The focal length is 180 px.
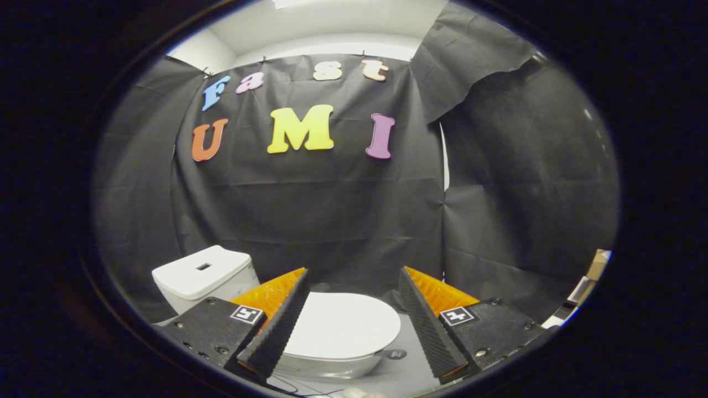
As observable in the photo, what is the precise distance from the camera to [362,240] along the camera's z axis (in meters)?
1.08

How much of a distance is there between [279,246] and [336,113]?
1020 millimetres

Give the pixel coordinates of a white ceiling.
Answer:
(332, 21)

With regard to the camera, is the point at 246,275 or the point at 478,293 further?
the point at 478,293

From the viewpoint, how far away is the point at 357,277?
3.626 ft

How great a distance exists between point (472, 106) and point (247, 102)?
137.4 centimetres

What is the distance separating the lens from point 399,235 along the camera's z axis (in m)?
1.08

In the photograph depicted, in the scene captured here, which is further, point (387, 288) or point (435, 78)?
point (387, 288)

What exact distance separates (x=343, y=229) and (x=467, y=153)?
2.768 feet

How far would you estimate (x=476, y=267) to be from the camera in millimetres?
660

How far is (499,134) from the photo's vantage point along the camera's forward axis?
0.48 meters

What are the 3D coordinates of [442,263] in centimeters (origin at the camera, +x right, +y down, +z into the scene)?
(51.4, 44.2, 94.6)

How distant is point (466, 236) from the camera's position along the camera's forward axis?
2.537 ft

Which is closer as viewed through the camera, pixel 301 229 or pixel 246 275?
pixel 246 275

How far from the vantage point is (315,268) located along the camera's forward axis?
1.06m

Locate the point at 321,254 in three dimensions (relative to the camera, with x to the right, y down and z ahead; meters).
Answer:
(-0.239, 0.383, 1.058)

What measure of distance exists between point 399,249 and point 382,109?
1027 mm

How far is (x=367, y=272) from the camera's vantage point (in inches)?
43.47
